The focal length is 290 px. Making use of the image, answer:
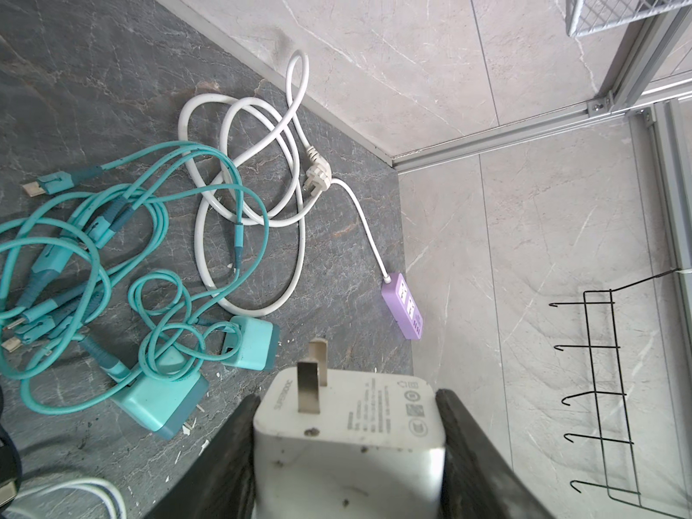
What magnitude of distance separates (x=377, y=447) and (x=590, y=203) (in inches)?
26.64

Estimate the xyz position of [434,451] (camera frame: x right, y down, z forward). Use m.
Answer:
(0.021, 0.043, 0.071)

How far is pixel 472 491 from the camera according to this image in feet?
0.197

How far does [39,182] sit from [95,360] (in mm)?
107

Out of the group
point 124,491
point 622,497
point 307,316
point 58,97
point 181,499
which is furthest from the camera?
point 622,497

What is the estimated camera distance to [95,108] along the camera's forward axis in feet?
0.653

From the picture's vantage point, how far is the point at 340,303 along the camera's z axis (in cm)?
44.0

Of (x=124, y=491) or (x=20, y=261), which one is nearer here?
(x=20, y=261)

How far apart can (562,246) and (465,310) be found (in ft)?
0.747

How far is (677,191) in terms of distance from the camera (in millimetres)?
460

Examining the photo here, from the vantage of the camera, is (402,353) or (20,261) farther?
(402,353)

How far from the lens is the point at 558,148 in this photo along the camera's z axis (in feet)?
1.866

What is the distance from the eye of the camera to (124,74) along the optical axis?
21.5cm

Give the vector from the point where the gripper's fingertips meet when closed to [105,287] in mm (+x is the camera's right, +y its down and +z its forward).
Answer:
(-151, -30, 89)

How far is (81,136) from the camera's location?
192 millimetres

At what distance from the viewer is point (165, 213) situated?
0.224 meters

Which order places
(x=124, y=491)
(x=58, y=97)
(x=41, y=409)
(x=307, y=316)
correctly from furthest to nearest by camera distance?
(x=307, y=316) → (x=124, y=491) → (x=58, y=97) → (x=41, y=409)

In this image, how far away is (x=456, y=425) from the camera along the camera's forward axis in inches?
2.98

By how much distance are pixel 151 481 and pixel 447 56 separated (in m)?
0.517

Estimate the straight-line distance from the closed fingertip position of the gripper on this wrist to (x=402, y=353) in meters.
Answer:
0.558

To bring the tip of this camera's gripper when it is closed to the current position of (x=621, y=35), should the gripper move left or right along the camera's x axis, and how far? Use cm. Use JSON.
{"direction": "right", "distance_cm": 36.5}

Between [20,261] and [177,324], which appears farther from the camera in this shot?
[177,324]

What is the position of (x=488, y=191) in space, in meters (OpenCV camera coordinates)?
(0.319, -0.144, 0.640)

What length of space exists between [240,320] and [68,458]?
0.125 meters

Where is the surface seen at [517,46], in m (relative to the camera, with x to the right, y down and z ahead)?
(0.230, -0.267, 0.371)

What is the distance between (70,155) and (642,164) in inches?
30.73

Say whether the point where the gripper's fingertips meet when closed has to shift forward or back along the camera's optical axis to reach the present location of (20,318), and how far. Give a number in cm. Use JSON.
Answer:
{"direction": "forward", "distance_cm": 6.1}
